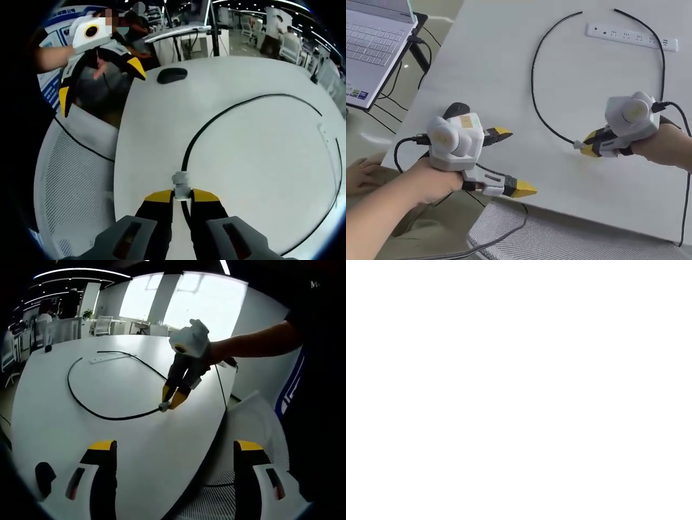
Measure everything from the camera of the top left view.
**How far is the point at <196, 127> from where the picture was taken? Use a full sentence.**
Seen from the camera, the point at <196, 127> lies at a depth of 232 mm.

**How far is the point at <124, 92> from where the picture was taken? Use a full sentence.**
Seen from the camera, the point at <124, 92> lies at a depth of 661 mm.

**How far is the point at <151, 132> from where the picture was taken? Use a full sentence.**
Seen from the camera, the point at <151, 132> lies at a depth of 245 mm.

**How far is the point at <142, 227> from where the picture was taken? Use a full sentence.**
Seen from the camera, the point at <142, 227> lies at a depth of 44 mm.

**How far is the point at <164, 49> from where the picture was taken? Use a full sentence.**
Seen from the camera, the point at <164, 49> lies at a depth of 1341 mm.

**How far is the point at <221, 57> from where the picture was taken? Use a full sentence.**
Seen from the camera, the point at <221, 57> lies at a depth of 398 mm.

